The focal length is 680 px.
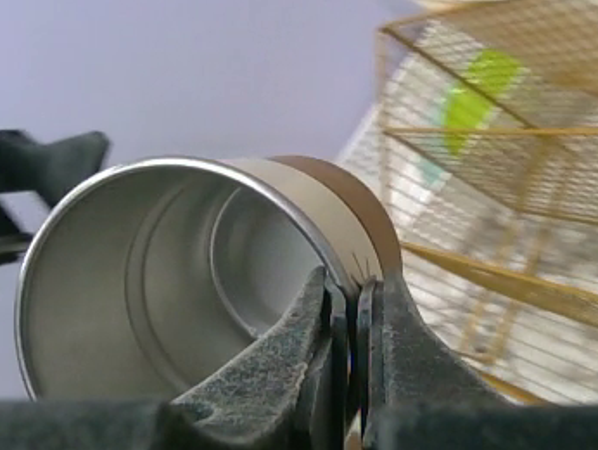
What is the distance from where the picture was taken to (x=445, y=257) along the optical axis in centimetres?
49.5

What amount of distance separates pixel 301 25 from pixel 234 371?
2.983ft

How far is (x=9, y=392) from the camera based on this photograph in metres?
0.823

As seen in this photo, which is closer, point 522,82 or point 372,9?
point 522,82

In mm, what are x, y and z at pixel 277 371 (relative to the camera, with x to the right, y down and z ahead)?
(-3, 19, 89)

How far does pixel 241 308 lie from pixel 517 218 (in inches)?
20.16

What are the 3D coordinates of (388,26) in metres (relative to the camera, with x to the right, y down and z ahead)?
(0.069, -0.154, 0.518)

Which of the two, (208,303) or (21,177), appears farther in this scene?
(21,177)

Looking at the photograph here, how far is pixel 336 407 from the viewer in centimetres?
11.4

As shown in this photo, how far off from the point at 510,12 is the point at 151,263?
305mm

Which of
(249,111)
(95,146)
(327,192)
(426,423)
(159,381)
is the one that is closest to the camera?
(426,423)

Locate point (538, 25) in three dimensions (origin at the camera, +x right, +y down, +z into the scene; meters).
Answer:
(0.147, -0.123, 0.395)

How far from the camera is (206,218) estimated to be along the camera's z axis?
193mm

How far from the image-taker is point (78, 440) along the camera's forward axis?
0.115ft

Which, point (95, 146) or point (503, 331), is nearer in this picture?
point (95, 146)

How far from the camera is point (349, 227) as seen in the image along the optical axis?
5.81 inches

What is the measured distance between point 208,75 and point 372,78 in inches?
9.84

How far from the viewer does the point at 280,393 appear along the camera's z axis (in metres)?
0.082

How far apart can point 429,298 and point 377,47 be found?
43.9 centimetres

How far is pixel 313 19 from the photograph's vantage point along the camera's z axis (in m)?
0.957

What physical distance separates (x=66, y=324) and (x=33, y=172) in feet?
1.125

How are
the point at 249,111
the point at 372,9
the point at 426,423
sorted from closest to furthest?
the point at 426,423, the point at 249,111, the point at 372,9

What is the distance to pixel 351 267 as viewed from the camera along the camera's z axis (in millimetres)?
135
